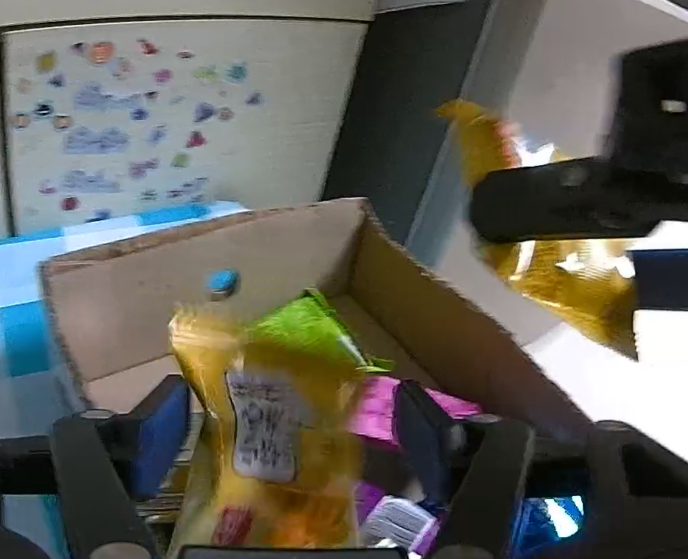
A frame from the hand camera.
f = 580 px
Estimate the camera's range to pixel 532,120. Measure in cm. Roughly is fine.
about 45 cm

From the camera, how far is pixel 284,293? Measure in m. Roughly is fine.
about 0.33 m

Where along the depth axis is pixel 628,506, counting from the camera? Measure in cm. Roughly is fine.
about 7 cm

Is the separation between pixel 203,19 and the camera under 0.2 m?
no

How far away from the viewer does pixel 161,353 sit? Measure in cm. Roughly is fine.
about 29 cm

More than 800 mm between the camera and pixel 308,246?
no

